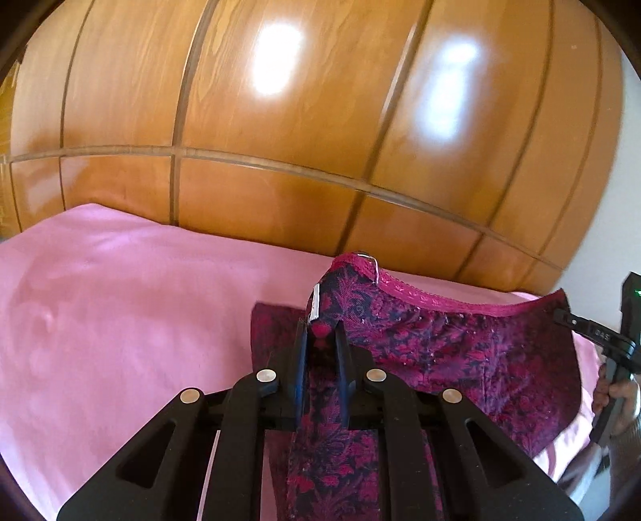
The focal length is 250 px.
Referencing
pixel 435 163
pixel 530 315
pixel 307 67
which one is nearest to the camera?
pixel 530 315

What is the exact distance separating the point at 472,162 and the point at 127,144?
63.5 cm

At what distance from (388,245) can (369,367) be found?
0.425 meters

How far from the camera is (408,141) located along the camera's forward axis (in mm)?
357

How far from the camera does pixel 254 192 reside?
1.284 feet

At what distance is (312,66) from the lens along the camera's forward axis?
0.909ft

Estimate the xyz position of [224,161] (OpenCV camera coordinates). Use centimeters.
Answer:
(-15.3, -16.7, 35.1)

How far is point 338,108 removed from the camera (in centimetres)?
32.0

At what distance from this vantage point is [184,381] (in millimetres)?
199

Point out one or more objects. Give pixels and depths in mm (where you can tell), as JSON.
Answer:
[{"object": "glossy wooden panelled wall", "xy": [280, 120], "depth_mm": 324}, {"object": "white wall", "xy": [601, 256]}, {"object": "pink sheet", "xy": [119, 320], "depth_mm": 216}]

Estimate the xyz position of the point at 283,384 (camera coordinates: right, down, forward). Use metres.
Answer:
(-0.013, 0.040, 0.077)

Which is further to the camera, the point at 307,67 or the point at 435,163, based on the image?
the point at 435,163

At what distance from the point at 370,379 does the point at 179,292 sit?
0.291 meters

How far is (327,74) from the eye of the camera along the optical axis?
28.5 cm

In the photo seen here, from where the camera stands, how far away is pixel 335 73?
0.284 metres

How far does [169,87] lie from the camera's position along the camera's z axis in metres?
0.261

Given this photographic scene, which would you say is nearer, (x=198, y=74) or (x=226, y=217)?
(x=198, y=74)

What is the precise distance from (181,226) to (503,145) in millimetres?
661
